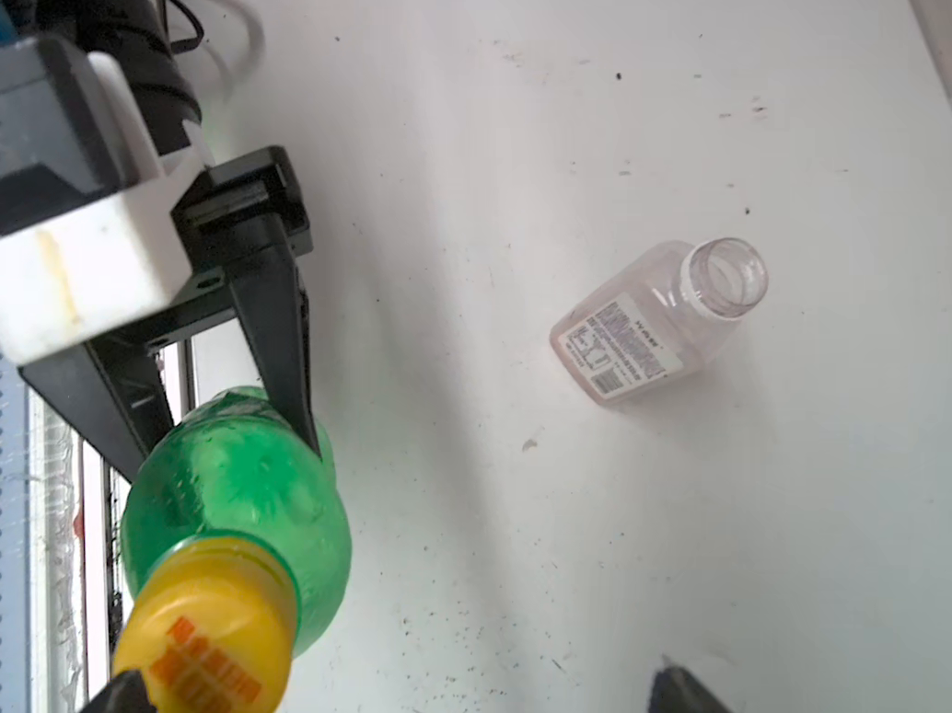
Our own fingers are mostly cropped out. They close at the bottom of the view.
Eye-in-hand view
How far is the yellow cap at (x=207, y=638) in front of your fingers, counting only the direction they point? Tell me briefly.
The yellow cap at (x=207, y=638): 0.8 cm.
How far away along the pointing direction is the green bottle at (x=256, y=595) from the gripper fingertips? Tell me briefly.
Around 1.4 cm to go.
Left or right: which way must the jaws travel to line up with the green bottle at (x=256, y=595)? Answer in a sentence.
I'm going with left.
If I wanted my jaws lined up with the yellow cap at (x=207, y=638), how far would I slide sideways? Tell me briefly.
About 3.3 cm to the left, I think.
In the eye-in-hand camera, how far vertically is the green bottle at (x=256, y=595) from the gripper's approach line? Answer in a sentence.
I'd say 0.6 cm up.
